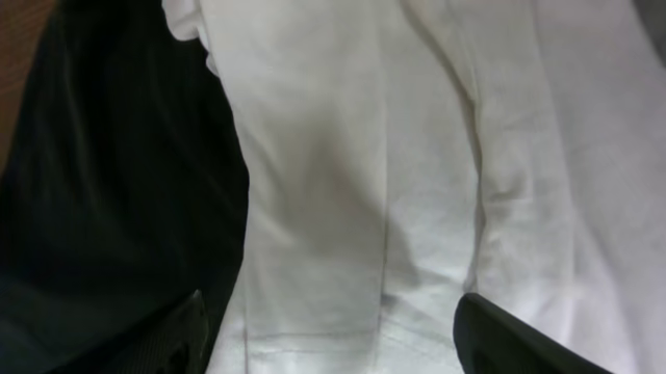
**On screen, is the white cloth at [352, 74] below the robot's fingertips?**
no

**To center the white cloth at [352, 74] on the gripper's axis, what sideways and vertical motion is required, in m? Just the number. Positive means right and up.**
0.009, 0.056

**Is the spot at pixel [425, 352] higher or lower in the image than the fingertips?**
lower

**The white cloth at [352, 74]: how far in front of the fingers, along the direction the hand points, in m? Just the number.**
0.070

